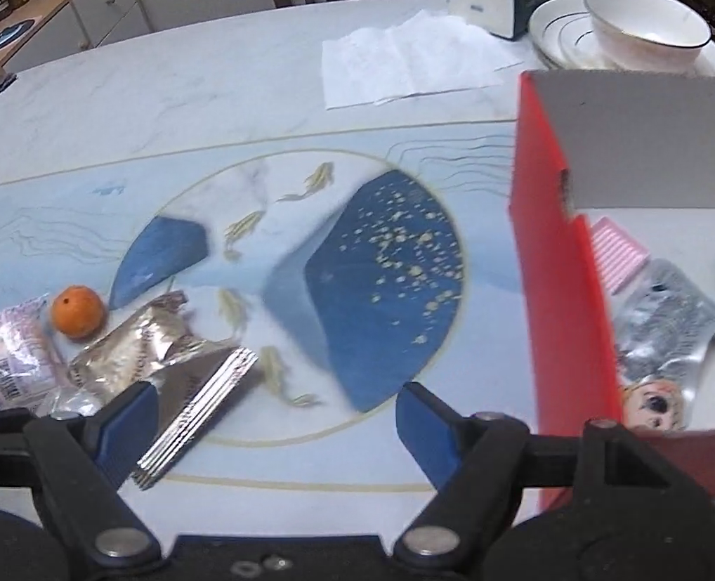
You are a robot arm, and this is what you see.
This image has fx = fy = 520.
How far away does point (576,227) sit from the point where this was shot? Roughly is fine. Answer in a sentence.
It's 20 centimeters away.
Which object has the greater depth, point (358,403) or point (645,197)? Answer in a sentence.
Point (645,197) sits farther back.
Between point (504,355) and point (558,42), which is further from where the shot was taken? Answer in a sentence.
My answer is point (558,42).
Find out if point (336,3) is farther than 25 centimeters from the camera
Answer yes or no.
yes
